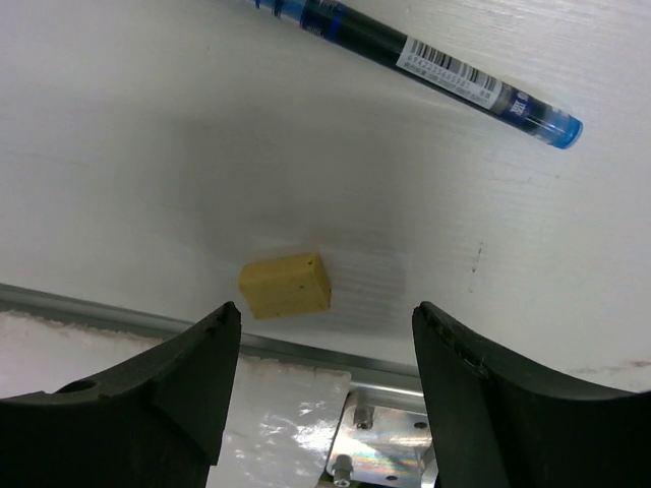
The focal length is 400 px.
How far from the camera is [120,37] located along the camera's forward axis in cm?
11.9

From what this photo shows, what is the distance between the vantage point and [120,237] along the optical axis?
0.165m

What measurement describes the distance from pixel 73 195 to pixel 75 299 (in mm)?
62

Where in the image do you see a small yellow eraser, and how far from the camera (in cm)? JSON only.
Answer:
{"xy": [285, 285], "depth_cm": 15.6}

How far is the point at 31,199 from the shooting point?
6.23 inches

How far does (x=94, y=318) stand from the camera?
0.647ft

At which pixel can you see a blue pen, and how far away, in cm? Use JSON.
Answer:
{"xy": [427, 61], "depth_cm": 10.7}

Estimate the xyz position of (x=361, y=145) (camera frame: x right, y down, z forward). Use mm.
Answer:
(10, -33, 132)

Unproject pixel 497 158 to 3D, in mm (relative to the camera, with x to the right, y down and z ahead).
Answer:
(55, -29, 130)

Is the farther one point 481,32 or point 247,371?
point 247,371

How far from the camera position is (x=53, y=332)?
19.7cm

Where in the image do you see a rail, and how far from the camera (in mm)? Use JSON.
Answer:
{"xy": [304, 351], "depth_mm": 196}

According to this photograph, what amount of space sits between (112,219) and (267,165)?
71 millimetres

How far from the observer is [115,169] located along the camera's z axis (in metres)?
0.146

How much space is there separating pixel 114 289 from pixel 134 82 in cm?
9.9

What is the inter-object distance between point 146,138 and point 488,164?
116 millimetres

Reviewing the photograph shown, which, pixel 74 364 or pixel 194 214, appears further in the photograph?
pixel 74 364

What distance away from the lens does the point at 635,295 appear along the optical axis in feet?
0.514

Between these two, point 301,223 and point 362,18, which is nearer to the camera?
point 362,18

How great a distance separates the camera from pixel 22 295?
0.193m
